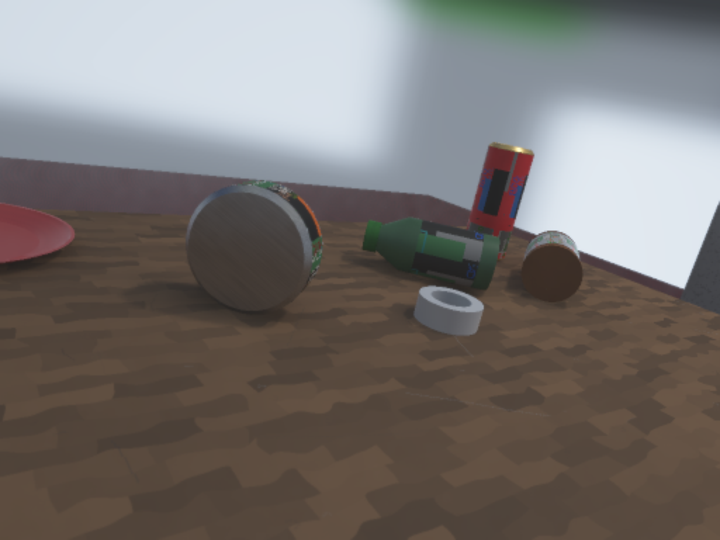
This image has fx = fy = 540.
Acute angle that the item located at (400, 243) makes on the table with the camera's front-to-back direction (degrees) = 85
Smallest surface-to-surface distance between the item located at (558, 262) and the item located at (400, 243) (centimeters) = 3.1
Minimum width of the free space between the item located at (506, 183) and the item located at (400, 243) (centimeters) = 9.5
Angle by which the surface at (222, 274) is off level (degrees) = 90
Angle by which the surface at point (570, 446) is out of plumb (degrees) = 90
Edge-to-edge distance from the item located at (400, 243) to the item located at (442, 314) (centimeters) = 6.2
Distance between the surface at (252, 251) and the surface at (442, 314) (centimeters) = 14.5
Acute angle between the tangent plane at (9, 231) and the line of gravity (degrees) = 89
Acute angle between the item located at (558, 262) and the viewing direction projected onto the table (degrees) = 16
